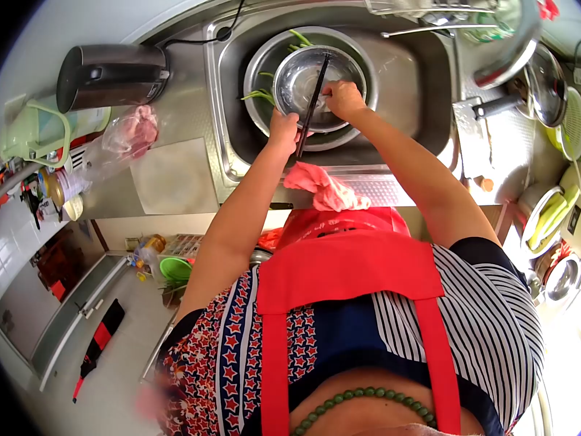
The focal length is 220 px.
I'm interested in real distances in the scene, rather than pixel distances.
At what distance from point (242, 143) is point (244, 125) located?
6.0cm

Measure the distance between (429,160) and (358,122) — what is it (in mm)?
147

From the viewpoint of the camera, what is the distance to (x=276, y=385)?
141mm

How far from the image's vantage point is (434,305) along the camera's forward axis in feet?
0.532

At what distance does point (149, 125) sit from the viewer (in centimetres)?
45.2

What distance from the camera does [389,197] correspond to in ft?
1.543

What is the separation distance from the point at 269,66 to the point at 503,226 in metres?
0.846

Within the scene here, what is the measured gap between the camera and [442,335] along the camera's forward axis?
0.446 ft

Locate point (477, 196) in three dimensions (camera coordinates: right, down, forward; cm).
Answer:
(47.3, -5.6, 42.1)

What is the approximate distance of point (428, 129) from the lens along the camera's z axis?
0.500 metres

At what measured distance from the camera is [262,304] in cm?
22.5

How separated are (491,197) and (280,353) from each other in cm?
63.9

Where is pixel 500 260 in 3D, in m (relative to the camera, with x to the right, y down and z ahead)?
(0.223, 0.046, 0.156)

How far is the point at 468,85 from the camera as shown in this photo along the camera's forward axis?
0.300 meters

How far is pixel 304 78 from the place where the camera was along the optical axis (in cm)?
46.1

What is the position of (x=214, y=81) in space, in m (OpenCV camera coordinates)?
(-0.176, -0.301, 0.408)
